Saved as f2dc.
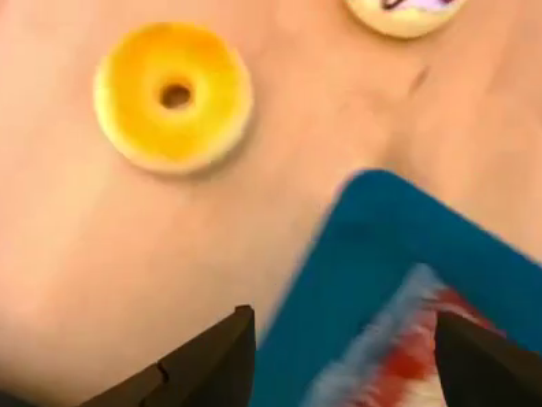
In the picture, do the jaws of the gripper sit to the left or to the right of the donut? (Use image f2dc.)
right
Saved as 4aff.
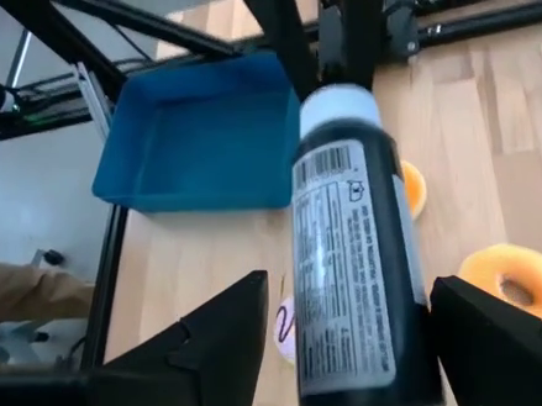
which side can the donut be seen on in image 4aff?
right
